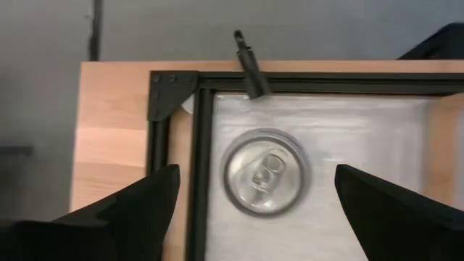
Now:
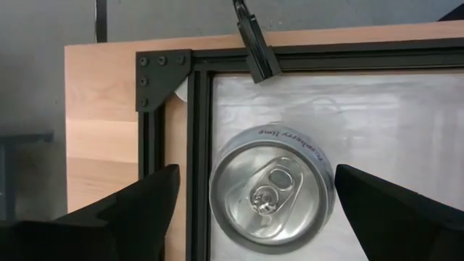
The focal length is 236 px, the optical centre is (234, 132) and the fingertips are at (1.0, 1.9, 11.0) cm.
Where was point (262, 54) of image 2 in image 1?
[256, 77]
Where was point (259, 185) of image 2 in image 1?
[259, 168]
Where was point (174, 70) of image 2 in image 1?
[182, 87]
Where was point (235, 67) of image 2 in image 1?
[234, 86]
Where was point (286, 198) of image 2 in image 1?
[278, 177]
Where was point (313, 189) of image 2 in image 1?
[297, 171]
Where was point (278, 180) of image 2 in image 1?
[272, 165]
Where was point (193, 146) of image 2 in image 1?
[195, 151]
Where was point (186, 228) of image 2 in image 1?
[185, 226]
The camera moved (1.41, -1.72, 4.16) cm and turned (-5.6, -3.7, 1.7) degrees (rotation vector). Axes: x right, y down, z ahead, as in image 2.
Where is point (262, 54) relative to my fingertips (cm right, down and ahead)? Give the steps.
Same point in image 1: (256, 77)
Lens distortion: small
Corrected for the turn = (256, 77) rotated by (5.6, 3.7, -1.7) degrees = (270, 51)
Disparity in x = 270 − 262 = 8 px, too small to triangulate
Depth ≈ 20.3 cm
Right of the camera = (x − centre x) × depth ÷ focal length = (262 − 234) × 20.3 ÷ 236 = 2.4 cm
Down from the camera = (y − centre y) × depth ÷ focal length = (54 − 132) × 20.3 ÷ 236 = -6.7 cm
Offset = (right, down, depth) − fingertips = (2.4, -6.7, 20.3) − (1.0, 1.9, 11.0) = (1.4, -8.6, 9.3) cm
Would the fingertips close on that exact spot? no
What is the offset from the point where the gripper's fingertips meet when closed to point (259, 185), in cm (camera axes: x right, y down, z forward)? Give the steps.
Same point in image 1: (259, 168)
Lens distortion: small
Corrected for the turn = (259, 168) rotated by (5.6, 3.7, -1.7) degrees = (275, 144)
Disparity in y = 144 − 185 = -41 px
Pixels from centre = 144 − 132 = 12 px
Depth = (focal length × move down − pixels from centre × move ahead) ÷ disparity = (236 × (-1.72) − 12 × 4.16) ÷ (-41) = (-405.92 − 49.92) ÷ (-41) = -455.84 ÷ (-41) = 11.1 cm
Right of the camera = (x − centre x) × depth ÷ focal length = (259 − 234) × 11.1 ÷ 236 = 1.2 cm
Down from the camera = (y − centre y) × depth ÷ focal length = (185 − 132) × 11.1 ÷ 236 = 2.5 cm
Offset = (right, down, depth) − fingertips = (1.2, 2.5, 11.1) − (1.0, 1.9, 11.0) = (0.2, 0.6, 0.1) cm
Would the fingertips close on that exact spot? yes
